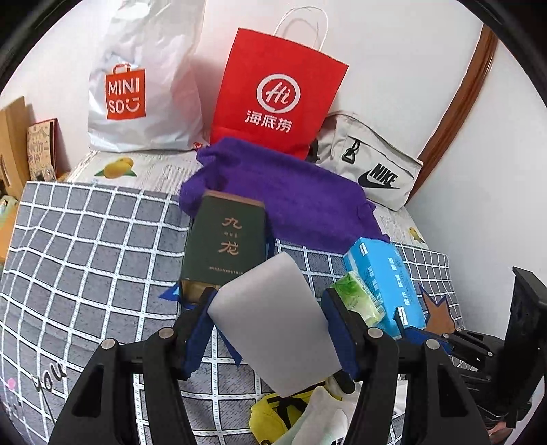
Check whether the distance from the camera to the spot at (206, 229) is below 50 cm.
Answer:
yes
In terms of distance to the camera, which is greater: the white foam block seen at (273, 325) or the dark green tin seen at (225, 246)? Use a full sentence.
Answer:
Out of the white foam block seen at (273, 325) and the dark green tin seen at (225, 246), the one further from the camera is the dark green tin.
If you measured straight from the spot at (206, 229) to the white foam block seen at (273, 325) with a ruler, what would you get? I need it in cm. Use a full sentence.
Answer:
The spot at (206, 229) and the white foam block seen at (273, 325) are 13.3 cm apart.
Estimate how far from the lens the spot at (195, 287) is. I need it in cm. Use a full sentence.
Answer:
Looking through the camera, the spot at (195, 287) is about 17.6 cm away.
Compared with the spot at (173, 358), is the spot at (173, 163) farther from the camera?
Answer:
yes
